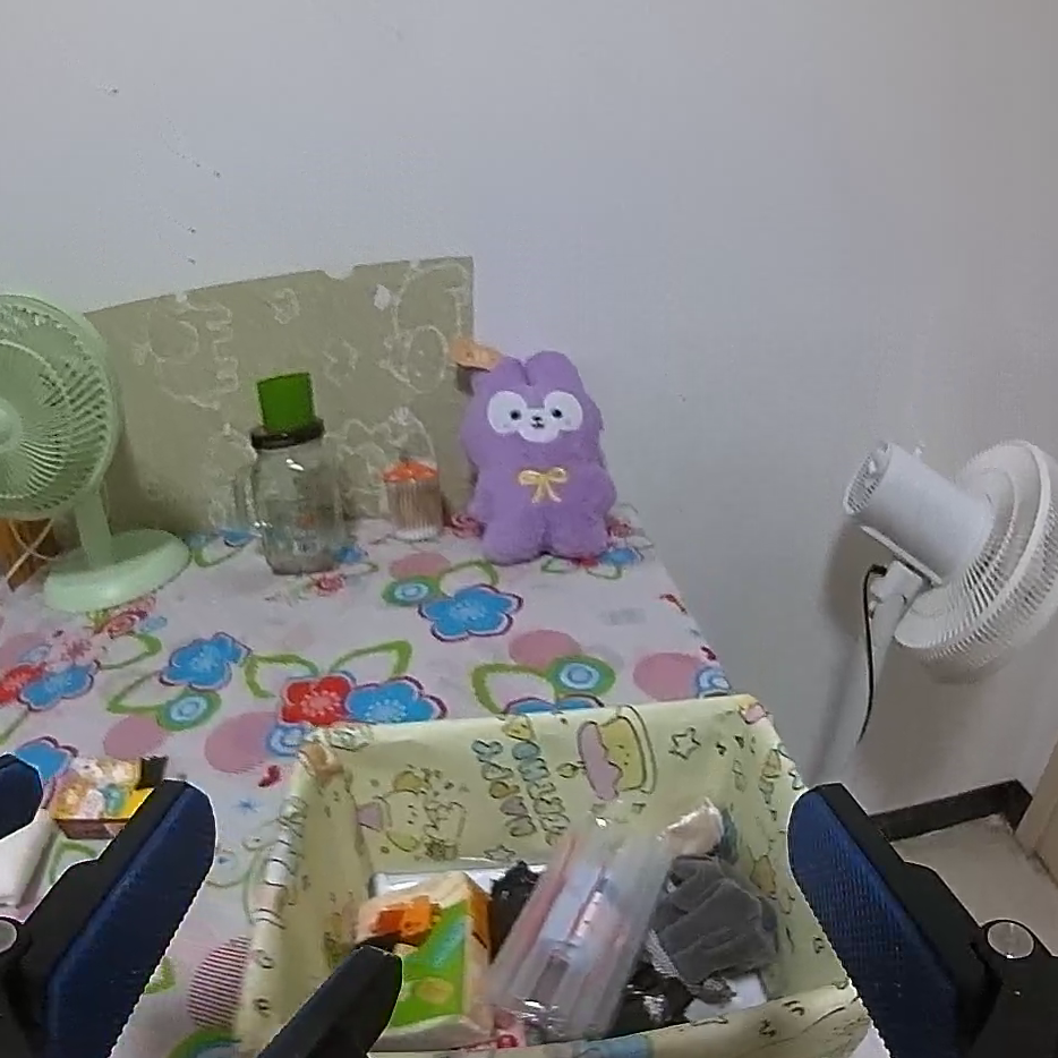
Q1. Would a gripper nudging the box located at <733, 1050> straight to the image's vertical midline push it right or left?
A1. left

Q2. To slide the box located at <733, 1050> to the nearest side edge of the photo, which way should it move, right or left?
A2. right

